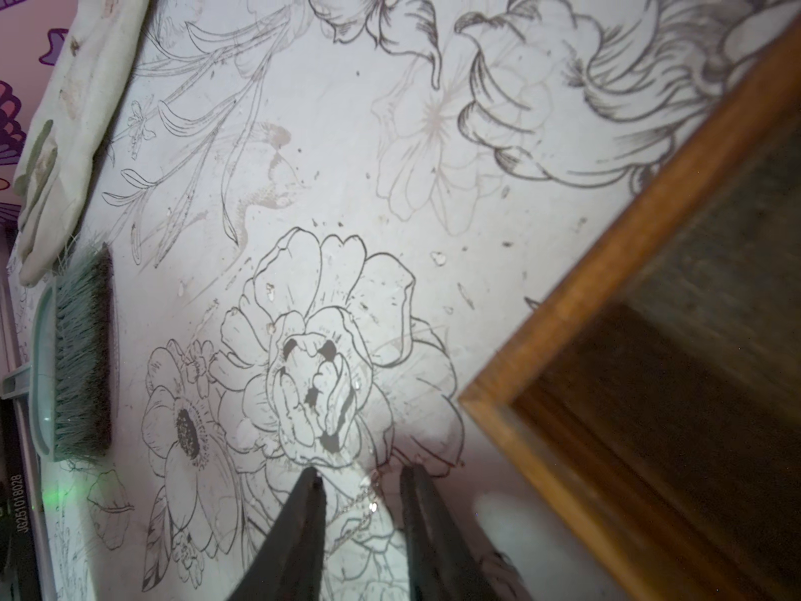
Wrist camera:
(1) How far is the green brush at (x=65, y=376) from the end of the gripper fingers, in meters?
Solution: 0.236 meters
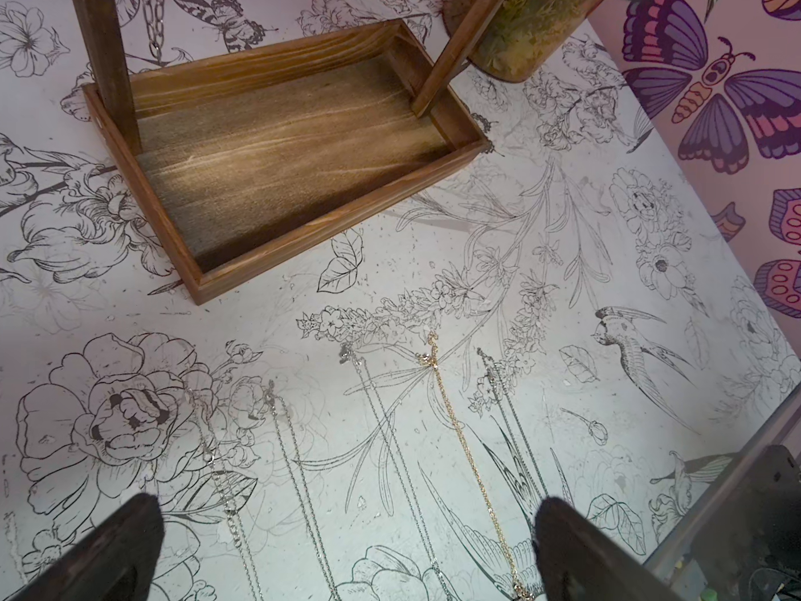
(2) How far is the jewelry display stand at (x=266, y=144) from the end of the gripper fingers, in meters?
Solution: 0.297 meters
